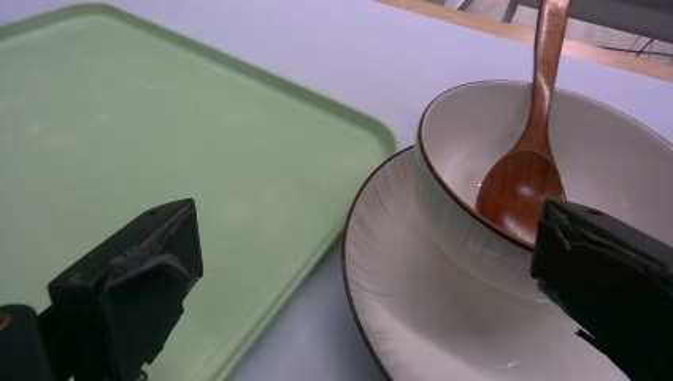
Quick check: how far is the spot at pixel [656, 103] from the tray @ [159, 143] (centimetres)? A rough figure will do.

41

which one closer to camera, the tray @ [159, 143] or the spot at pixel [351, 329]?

spot at pixel [351, 329]

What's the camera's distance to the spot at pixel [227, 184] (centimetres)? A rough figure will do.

22

